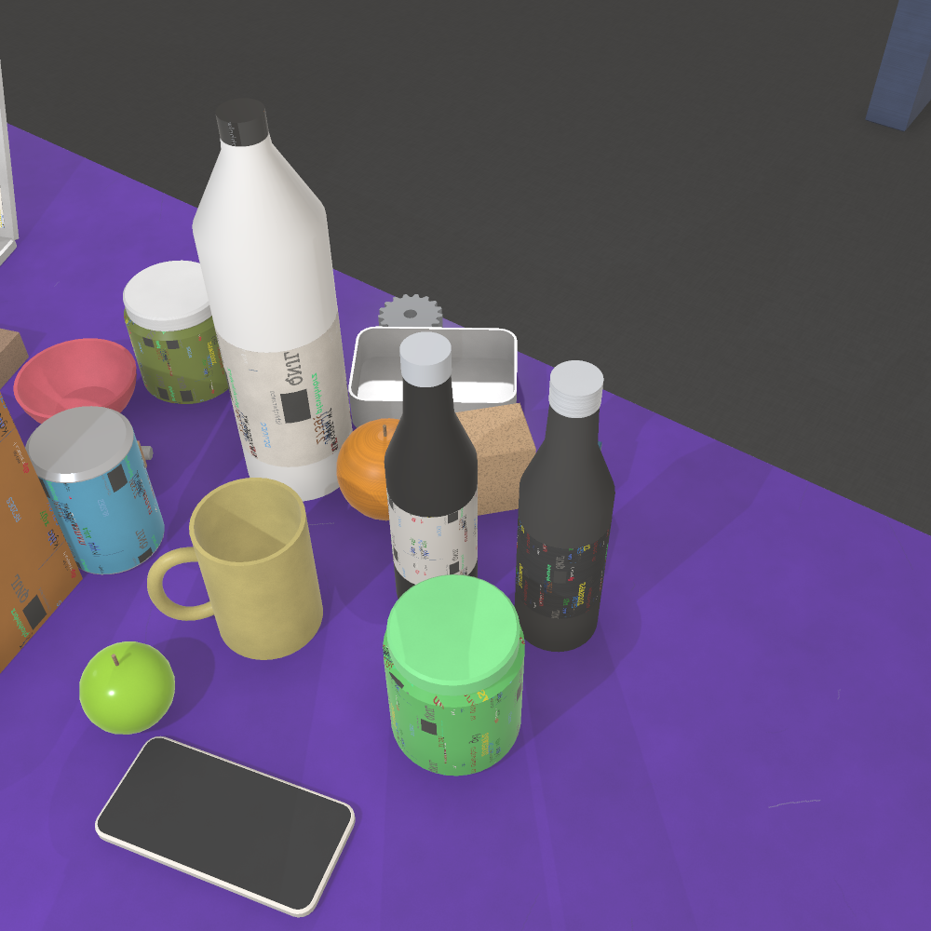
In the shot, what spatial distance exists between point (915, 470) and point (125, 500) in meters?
1.346

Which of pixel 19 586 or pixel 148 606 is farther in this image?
pixel 148 606

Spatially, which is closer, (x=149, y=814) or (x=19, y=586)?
(x=149, y=814)

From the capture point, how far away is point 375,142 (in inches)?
94.63

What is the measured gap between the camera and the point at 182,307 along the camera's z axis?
2.849ft

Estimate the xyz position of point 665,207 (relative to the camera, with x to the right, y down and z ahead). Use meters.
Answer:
(0.411, -0.532, 2.220)

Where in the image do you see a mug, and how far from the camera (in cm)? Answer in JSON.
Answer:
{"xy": [255, 592], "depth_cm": 69.6}

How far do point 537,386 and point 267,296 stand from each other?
1.009 feet

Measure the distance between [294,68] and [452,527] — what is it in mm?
2230

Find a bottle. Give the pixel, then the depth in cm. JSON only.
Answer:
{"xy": [430, 471], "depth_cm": 66.6}

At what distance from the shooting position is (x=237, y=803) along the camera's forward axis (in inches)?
26.44

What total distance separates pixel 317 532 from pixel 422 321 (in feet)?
0.797

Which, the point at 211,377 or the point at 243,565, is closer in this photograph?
the point at 243,565

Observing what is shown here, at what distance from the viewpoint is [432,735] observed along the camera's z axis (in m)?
0.652

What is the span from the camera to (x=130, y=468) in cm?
75.3

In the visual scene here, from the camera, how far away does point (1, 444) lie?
0.679 m

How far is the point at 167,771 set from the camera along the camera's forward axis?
0.687 metres

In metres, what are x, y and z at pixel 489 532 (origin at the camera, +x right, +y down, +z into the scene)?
(0.018, 0.051, 0.830)

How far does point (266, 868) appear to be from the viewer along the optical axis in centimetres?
64.4
